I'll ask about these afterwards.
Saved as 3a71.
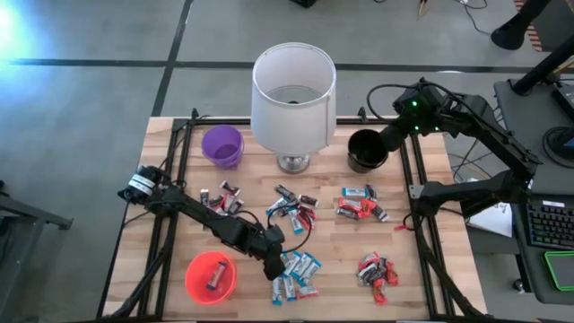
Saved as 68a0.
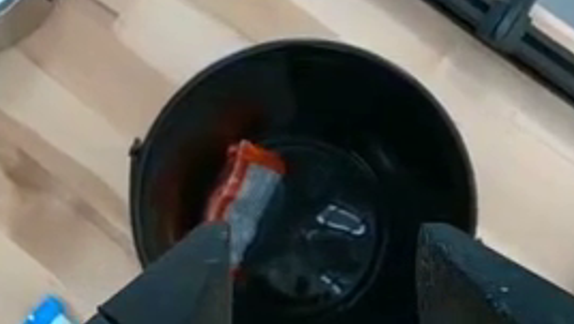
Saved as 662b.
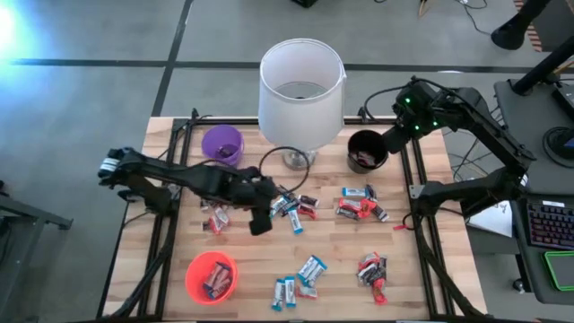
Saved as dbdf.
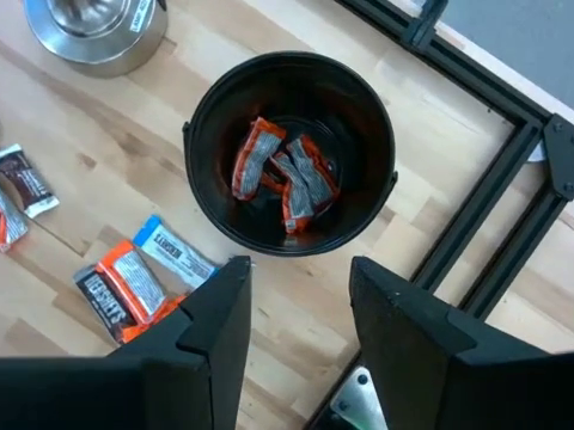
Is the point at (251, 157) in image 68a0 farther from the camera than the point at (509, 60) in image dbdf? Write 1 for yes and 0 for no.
0
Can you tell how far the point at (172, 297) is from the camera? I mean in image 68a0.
3.1 in
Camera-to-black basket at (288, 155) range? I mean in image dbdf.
14.9 in
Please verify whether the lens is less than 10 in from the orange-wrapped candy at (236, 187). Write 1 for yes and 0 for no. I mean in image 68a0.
0
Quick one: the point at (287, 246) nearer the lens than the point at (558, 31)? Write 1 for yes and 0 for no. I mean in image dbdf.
1
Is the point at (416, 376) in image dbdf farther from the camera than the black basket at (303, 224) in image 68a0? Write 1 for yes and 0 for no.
0
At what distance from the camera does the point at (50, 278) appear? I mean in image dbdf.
15.3 in
